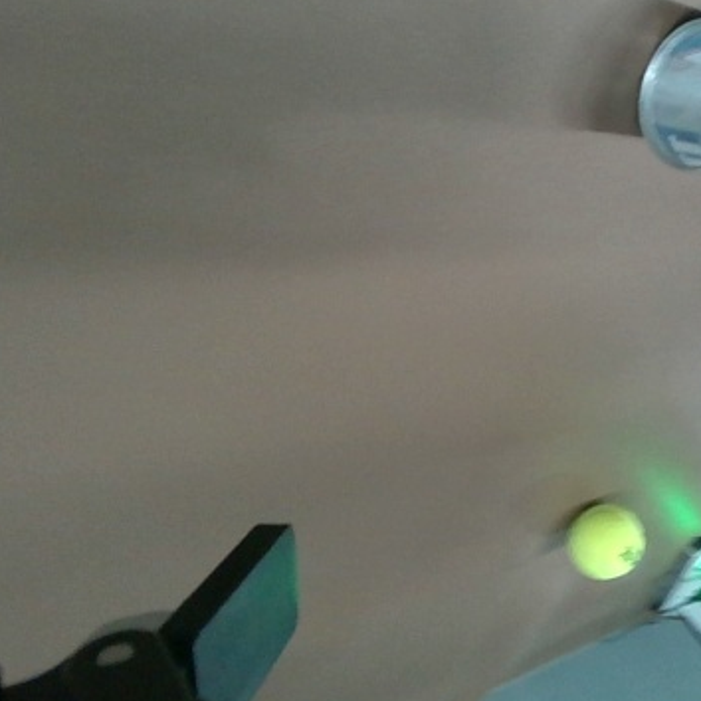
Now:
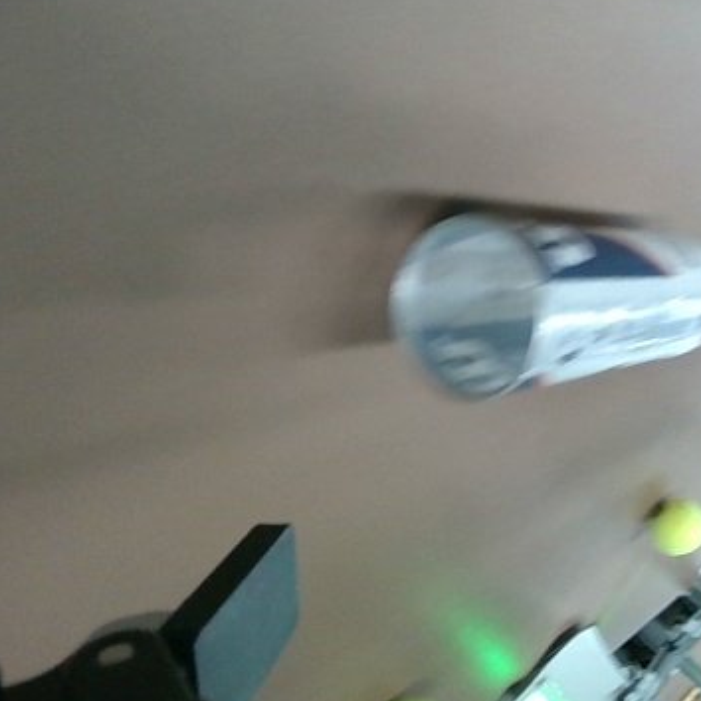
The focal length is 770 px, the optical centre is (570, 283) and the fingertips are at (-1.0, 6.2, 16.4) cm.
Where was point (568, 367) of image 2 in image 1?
out of view
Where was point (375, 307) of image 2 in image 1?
[624, 96]
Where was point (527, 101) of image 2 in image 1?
out of view
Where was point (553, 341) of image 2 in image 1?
out of view
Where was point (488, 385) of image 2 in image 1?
out of view
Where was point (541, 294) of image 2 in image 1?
out of view
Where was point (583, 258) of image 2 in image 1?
out of view
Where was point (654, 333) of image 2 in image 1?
out of view
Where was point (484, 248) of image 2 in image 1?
out of view
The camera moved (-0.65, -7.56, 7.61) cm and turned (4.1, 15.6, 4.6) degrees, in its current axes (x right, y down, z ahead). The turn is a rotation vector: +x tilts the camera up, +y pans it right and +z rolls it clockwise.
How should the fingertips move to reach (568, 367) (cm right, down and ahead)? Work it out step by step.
In image 1: out of view, so can't triangulate
Depth by eye ≈ 33.6 cm
Right of the camera = (x - centre x) · depth / focal length = (568 - 570) · 33.6 / 770 = -0.1 cm
Down from the camera = (y - centre y) · depth / focal length = (367 - 283) · 33.6 / 770 = 3.7 cm
Offset = (right, down, depth) - fingertips = (-0.1, 3.7, 33.6) - (-1.0, 6.2, 16.4) = (0.9, -2.5, 17.2) cm
Between the fingers? no
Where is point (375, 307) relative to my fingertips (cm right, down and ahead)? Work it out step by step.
In image 1: (624, 96)
Lens distortion: small
With the camera's turn undone = (624, 96) rotated by (-4.1, -15.6, -4.6) degrees = (400, 155)
Parallax in y = 155 - 307 = -152 px
Pixels from centre = 155 - 283 = -128 px
Depth = (focal length · move down - pixels from centre · move ahead) / parallax = (770 · (-7.56) - (-128) · 7.61) / (-152) = (-5821.2 - (-974.08)) / (-152) = -4847.12 / (-152) = 31.9 cm
Right of the camera = (x - centre x) · depth / focal length = (375 - 570) · 31.9 / 770 = -8.1 cm
Down from the camera = (y - centre y) · depth / focal length = (307 - 283) · 31.9 / 770 = 1.0 cm
Offset = (right, down, depth) - fingertips = (-8.1, 1.0, 31.9) - (-1.0, 6.2, 16.4) = (-7.1, -5.2, 15.5) cm
Between the fingers? no
